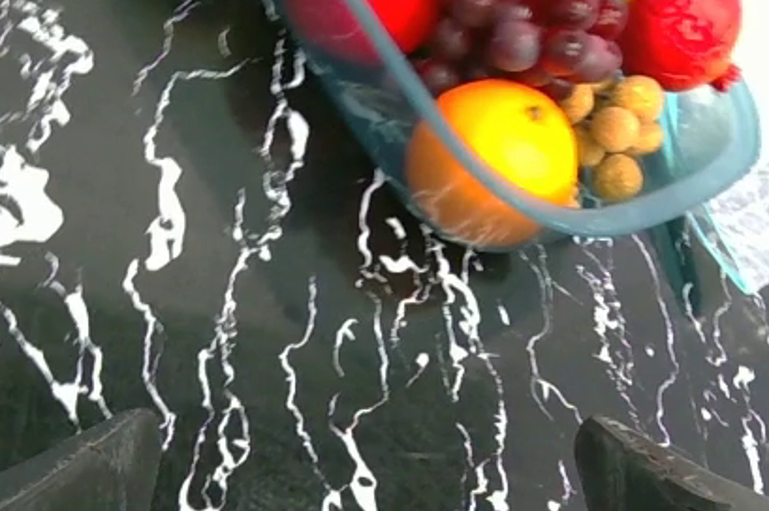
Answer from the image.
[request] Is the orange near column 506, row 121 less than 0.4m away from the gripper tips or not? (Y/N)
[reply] Y
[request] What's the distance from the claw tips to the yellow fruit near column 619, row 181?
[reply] roughly 0.305m
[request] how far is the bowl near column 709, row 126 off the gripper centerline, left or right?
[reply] 0.185m right
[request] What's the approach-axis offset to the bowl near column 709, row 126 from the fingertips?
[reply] roughly 0.271m
